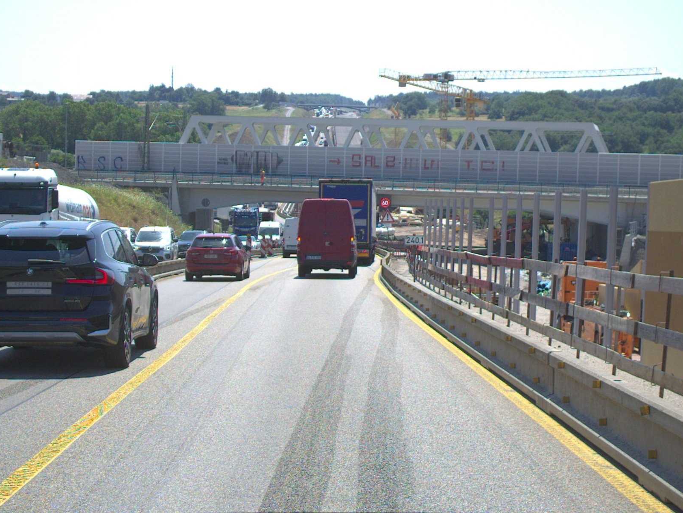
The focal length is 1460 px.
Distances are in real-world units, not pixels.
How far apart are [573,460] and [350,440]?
1754mm

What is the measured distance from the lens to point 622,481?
9.25 meters

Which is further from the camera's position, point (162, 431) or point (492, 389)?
point (492, 389)

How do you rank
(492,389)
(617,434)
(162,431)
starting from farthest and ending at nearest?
(492,389)
(162,431)
(617,434)

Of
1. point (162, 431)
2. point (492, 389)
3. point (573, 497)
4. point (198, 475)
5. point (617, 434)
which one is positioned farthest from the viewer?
point (492, 389)

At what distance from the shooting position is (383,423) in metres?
11.8

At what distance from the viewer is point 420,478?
365 inches

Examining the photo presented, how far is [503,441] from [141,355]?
26.1ft

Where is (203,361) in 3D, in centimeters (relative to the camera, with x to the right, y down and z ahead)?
(-164, 123, 1735)

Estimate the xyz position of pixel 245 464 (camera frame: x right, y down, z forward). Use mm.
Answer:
(-634, 1367, 9666)

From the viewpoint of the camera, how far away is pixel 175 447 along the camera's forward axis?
1035 centimetres

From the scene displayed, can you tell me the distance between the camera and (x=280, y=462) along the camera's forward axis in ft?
32.3

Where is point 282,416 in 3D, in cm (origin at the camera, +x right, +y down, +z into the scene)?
(-49, 133, 1225)

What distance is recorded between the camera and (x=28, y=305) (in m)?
14.8

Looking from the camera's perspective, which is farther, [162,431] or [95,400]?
[95,400]

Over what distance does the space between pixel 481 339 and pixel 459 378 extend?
3.36 meters

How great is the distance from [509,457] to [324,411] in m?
2.76

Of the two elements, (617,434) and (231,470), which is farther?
(617,434)

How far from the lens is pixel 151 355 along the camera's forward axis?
17979 mm

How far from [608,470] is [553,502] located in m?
1.31

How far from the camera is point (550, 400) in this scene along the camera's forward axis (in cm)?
1268

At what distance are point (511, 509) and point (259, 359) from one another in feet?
31.5

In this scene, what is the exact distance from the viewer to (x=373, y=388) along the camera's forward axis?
14.4 m
